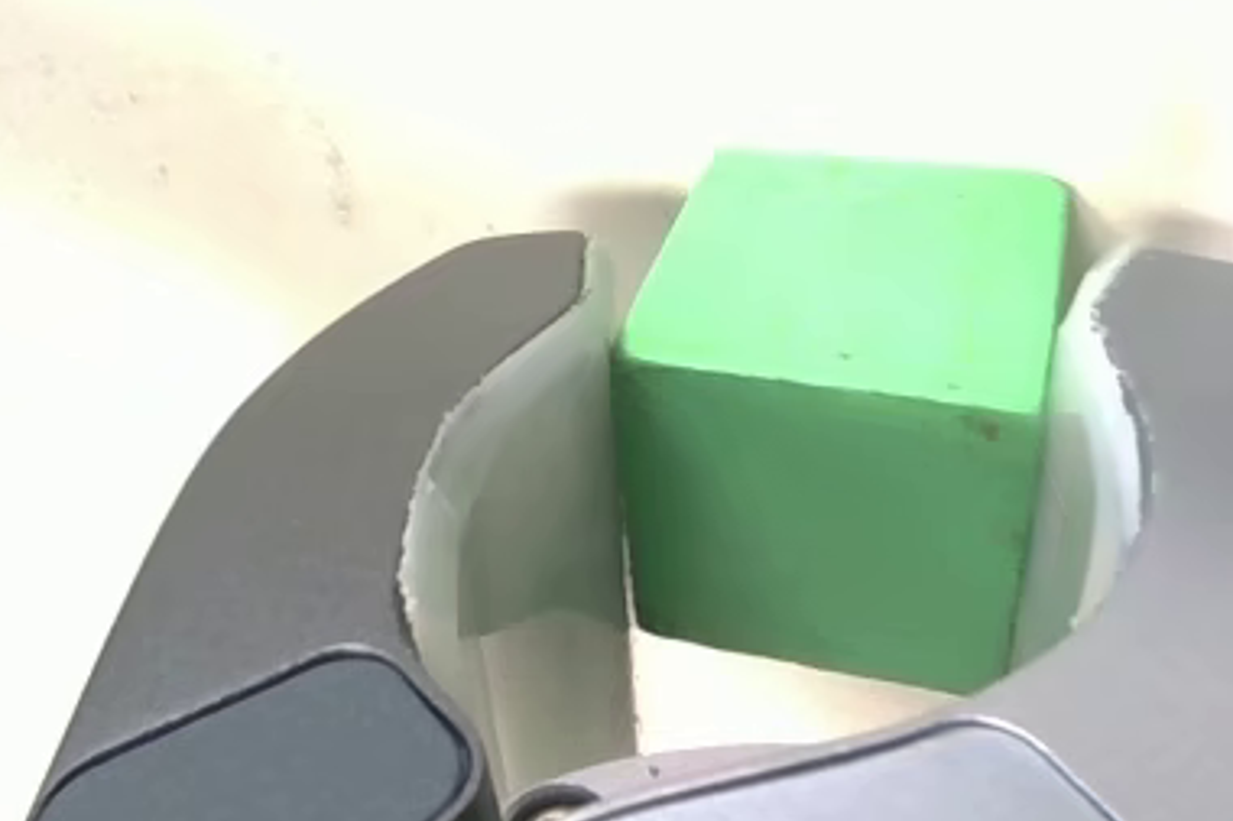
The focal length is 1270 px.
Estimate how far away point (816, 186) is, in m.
0.136
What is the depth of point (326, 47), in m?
0.157
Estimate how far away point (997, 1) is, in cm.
12.7
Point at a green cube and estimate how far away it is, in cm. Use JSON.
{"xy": [845, 316], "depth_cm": 11.5}
